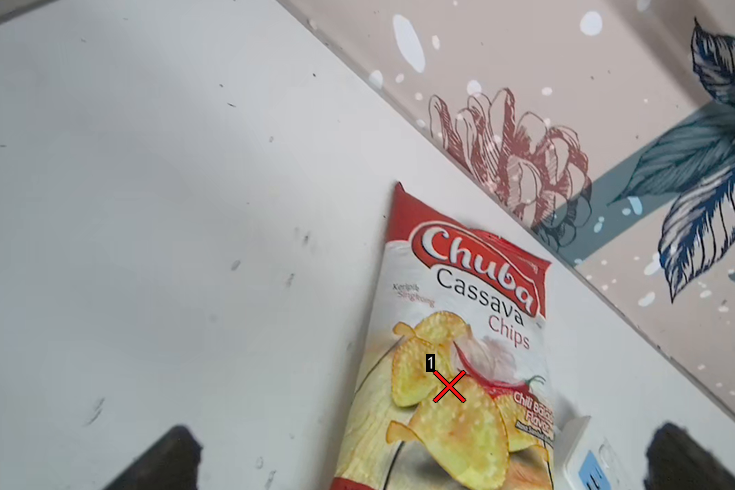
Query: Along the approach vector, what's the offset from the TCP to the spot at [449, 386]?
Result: Roughly 16.8 centimetres ahead of the tips.
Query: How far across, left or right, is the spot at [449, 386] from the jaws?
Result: About 2.3 centimetres right.
